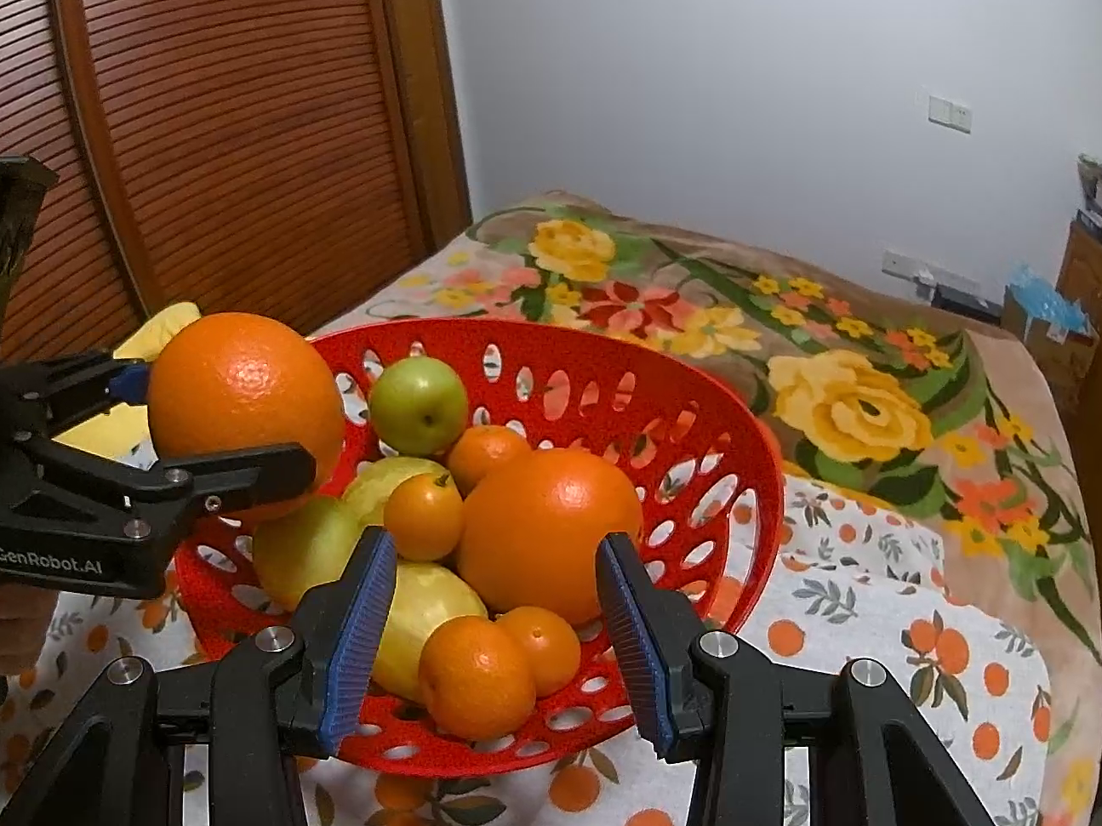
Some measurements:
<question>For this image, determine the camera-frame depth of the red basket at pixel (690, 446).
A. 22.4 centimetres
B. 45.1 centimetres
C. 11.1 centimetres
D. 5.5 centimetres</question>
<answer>A</answer>
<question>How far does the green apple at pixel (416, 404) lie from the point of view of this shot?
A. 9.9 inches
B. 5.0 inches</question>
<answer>A</answer>
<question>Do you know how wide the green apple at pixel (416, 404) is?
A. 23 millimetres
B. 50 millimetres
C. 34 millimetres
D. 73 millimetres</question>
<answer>B</answer>
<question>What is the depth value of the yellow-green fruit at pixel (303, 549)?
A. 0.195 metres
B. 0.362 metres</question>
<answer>A</answer>
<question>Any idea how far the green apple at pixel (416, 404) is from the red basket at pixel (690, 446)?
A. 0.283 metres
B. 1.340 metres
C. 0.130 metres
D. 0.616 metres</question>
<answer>C</answer>
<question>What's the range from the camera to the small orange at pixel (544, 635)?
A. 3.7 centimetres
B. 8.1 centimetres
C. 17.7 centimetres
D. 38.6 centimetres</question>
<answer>C</answer>
